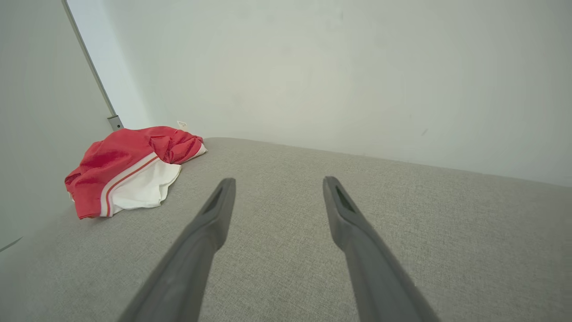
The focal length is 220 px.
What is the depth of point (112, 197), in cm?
35.3
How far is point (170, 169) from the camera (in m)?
0.420
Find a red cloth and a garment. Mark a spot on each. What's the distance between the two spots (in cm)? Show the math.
Red cloth: pixel (116, 154), depth ≈ 36.6 cm
Garment: pixel (124, 175), depth ≈ 37.0 cm
Offset in the image plane ≈ 3.7 cm
Depth offset = 37.0 − 36.6 = 0.4 cm
Straight-line distance = √(offset in the image plane² + depth offset²) = √(3.7² + 0.4²) = 3.7 cm
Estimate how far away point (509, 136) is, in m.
0.396
